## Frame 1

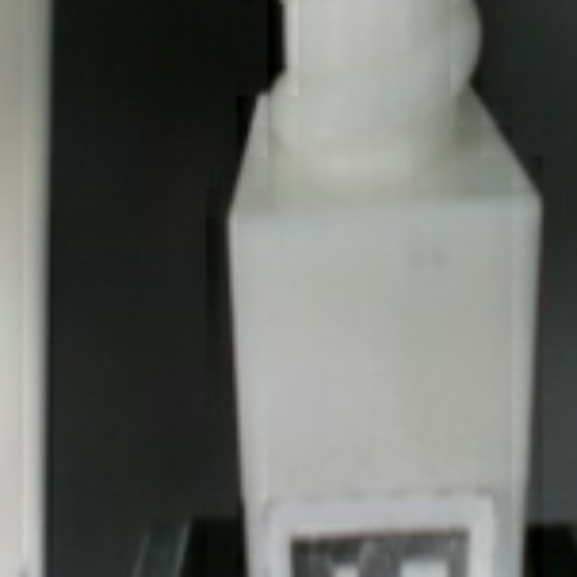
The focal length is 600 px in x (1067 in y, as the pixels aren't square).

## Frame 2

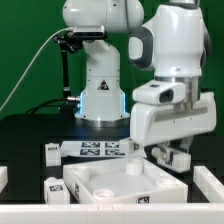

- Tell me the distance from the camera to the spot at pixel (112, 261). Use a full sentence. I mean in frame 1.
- From the look of it, the spot at pixel (112, 261) is 13.7 centimeters from the camera.
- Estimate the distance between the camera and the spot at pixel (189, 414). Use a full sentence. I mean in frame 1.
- The spot at pixel (189, 414) sits 14.4 centimeters from the camera.
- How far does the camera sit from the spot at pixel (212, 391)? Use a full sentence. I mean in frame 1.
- In camera coordinates, the spot at pixel (212, 391) has a depth of 14.2 centimeters.
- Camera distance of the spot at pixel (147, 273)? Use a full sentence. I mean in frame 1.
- In camera coordinates, the spot at pixel (147, 273) has a depth of 13.7 centimeters.
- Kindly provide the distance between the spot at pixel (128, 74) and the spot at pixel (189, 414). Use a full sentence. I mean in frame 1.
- The distance separating the spot at pixel (128, 74) and the spot at pixel (189, 414) is roughly 4.6 centimeters.
